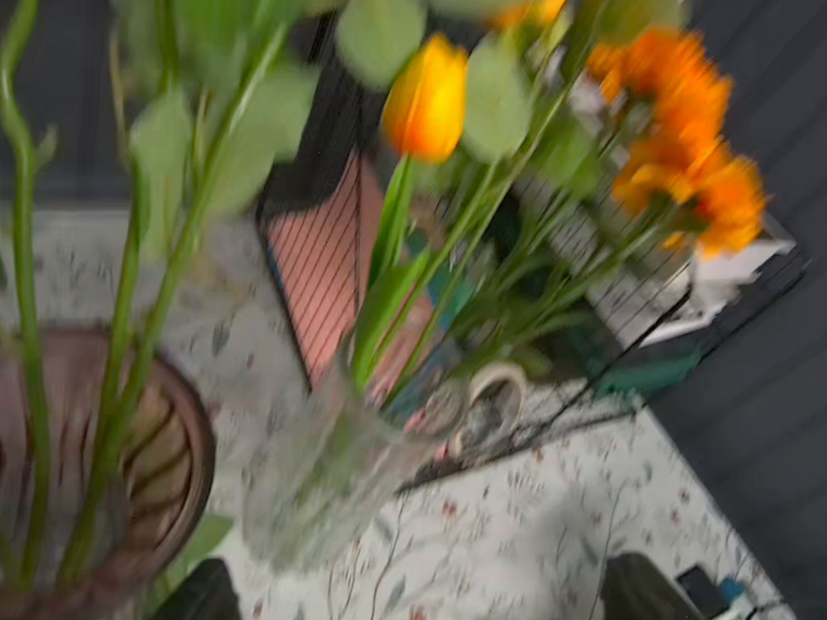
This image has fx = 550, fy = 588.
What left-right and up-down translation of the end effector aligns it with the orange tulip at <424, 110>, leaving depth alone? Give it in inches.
Right by 0.2 in / up by 1.6 in.
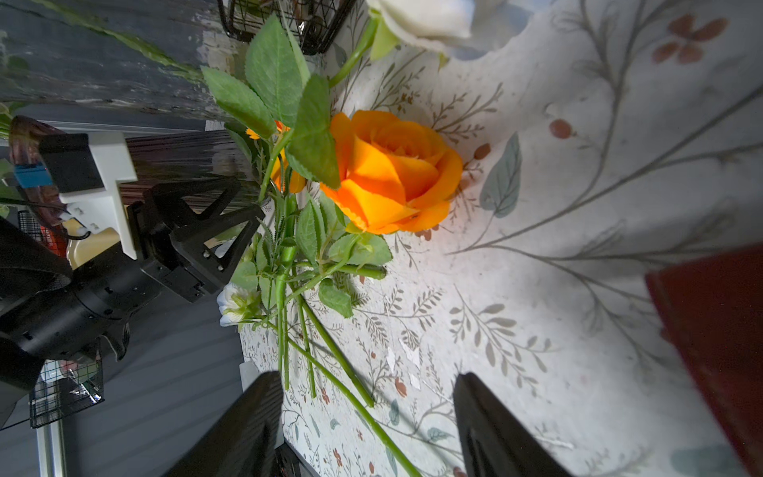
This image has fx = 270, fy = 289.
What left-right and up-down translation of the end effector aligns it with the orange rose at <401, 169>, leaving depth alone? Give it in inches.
Right by 0.5 in / up by 2.4 in.
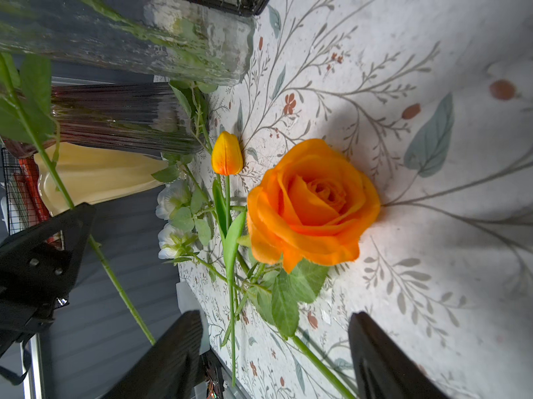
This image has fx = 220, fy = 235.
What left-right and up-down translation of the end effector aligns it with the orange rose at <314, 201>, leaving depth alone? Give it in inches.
Right by 0.7 in / up by 1.4 in.
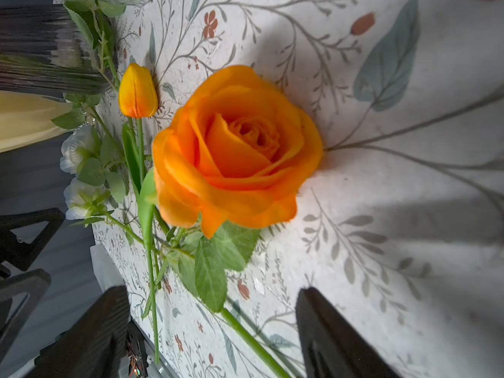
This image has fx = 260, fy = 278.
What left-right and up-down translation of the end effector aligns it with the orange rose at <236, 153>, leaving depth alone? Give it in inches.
Right by 0.3 in / up by 1.8 in.
